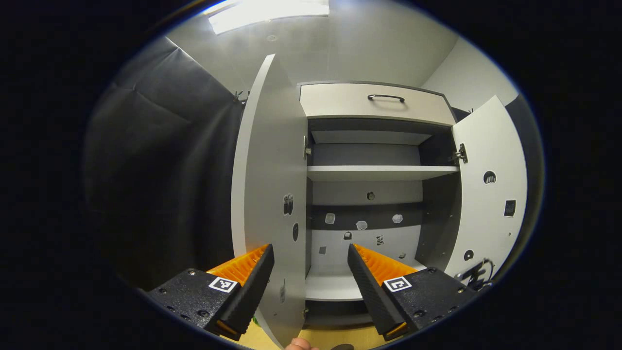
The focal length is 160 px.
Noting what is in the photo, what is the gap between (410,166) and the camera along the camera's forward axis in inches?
15.86

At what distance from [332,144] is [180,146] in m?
0.756

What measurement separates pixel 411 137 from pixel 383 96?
0.311 metres

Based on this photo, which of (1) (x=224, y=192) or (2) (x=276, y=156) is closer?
(2) (x=276, y=156)

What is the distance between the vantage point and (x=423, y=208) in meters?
0.659

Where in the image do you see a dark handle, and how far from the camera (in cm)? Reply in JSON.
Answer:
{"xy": [386, 97], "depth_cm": 41.1}

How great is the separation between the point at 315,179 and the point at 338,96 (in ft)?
1.387

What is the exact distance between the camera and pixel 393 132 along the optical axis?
56.2cm

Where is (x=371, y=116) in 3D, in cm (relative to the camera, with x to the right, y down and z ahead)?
(18.9, -21.0, 42.1)

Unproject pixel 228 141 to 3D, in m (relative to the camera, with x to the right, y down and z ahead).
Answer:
(-0.479, -0.233, 0.798)

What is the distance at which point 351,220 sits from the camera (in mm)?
777

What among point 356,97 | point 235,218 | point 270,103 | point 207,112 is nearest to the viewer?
point 235,218

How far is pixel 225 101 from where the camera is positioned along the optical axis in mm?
715

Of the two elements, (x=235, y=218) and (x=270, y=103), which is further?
(x=270, y=103)

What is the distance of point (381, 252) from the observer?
717 mm

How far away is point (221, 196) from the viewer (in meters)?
0.716

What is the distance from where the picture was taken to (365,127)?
1.664 feet

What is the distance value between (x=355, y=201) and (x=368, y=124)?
0.465 m
